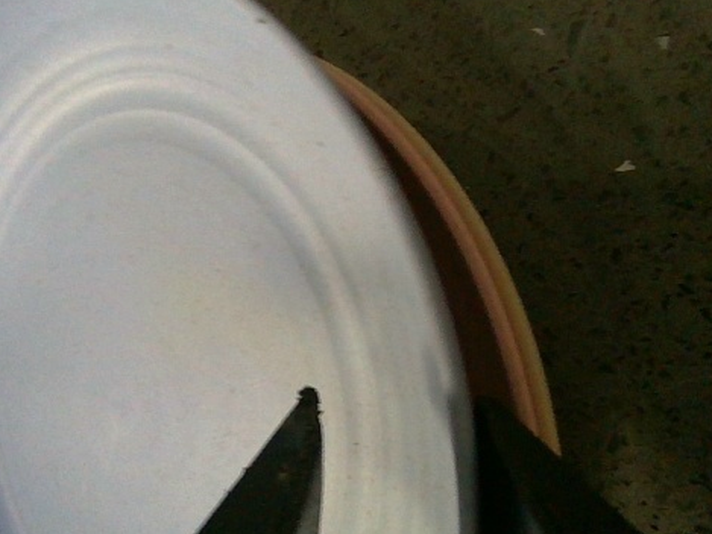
* **range to the blue plate at (126, 302):** 16.8 centimetres
* **distance from the surface at (585, 11) to the blue plate at (126, 302):** 13.7 centimetres
* **the surface at (211, 469) camera distance:** 14.8 centimetres
* **the surface at (450, 228) distance from viewpoint:** 11.4 centimetres
* **measured depth of the surface at (393, 149):** 11.5 centimetres
